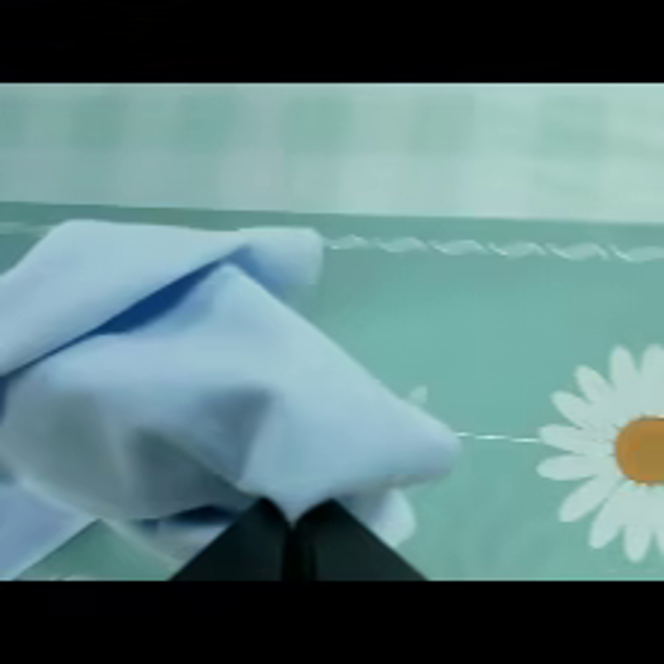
The picture puts the spot at column 386, row 200 at a depth of 431 millimeters.
The Euclidean distance from the spot at column 360, row 244 to the spot at column 386, row 200 measures 33 millimeters.
The distance between the lens and the spot at column 363, row 114 is 441 millimeters.
Measured from the camera, the spot at column 223, row 137 is 456 millimeters away.
